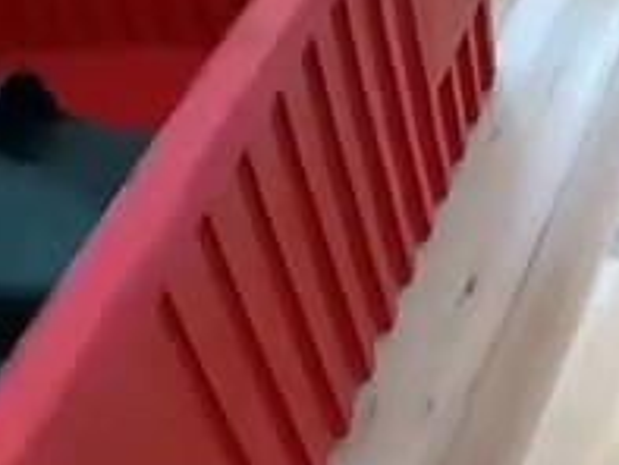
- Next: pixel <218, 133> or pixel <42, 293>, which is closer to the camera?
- Pixel <218, 133>.
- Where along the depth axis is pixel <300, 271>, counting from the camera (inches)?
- 14 inches.
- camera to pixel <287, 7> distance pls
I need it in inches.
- 13 inches.
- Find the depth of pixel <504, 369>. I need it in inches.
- 18 inches.
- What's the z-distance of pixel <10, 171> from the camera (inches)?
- 21 inches.
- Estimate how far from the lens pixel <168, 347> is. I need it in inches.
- 11 inches.
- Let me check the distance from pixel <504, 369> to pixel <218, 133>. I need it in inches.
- 9 inches.
